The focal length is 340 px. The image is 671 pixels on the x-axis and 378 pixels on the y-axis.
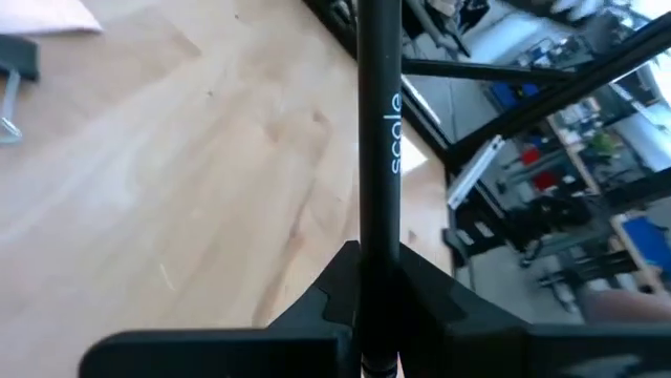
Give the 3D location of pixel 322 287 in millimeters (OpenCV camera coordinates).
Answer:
(-3, 20, 73)

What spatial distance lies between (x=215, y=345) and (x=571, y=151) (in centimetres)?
470.9

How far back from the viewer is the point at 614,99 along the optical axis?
14.787ft

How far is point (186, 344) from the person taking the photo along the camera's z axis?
35mm

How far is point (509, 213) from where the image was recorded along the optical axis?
2.326 feet

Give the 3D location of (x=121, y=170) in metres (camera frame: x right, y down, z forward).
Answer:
(-0.121, -0.012, 0.187)

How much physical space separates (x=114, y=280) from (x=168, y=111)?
4.68 inches

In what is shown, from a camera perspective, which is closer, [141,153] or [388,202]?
[388,202]

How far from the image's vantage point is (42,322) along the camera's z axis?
0.444 feet

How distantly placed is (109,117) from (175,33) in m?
0.111

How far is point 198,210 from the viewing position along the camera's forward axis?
21.1 centimetres

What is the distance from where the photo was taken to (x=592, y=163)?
3863 mm

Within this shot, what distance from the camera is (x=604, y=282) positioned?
10.965 ft

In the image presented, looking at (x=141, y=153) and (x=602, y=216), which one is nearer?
(x=141, y=153)

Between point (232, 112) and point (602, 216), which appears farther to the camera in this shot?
point (602, 216)

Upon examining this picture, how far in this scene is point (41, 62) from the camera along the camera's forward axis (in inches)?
7.19

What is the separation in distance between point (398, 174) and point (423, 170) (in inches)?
18.09

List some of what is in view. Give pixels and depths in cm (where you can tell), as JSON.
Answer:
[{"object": "black pen", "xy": [380, 137], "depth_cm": 8.0}, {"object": "clip", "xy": [13, 78]}]
